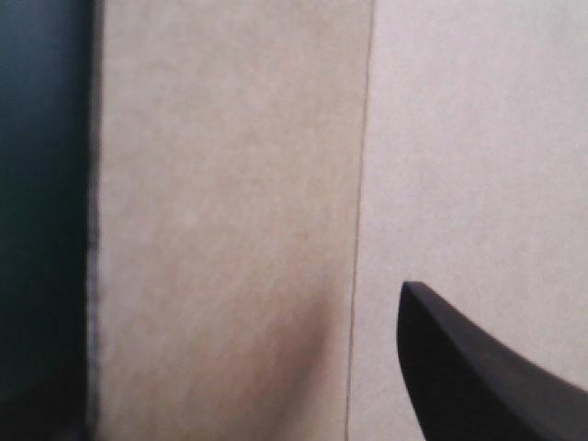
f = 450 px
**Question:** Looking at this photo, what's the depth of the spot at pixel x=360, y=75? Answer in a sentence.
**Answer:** Its depth is about 143 mm.

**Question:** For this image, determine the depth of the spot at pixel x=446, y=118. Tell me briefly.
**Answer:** About 167 mm.

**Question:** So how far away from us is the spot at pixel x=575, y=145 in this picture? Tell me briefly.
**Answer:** Roughly 204 mm from the viewpoint.

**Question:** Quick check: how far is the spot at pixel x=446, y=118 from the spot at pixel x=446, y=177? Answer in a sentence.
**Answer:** It comes to 22 mm.

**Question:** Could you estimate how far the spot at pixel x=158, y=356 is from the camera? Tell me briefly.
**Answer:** 80 mm, roughly.

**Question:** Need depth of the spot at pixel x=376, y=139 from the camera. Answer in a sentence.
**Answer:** That's 153 mm.

